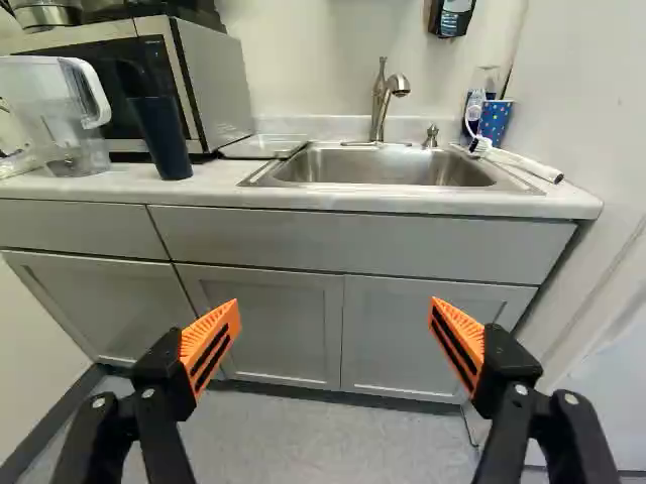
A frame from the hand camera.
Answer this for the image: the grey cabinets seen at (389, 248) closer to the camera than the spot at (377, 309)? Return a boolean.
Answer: True
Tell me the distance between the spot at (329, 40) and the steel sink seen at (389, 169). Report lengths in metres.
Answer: 0.482 m
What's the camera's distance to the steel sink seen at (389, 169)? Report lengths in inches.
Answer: 33.8 in
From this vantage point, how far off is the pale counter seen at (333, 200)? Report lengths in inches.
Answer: 18.8 in
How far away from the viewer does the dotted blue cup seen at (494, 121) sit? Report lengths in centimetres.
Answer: 74.1 cm
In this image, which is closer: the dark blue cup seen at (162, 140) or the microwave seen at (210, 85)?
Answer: The dark blue cup
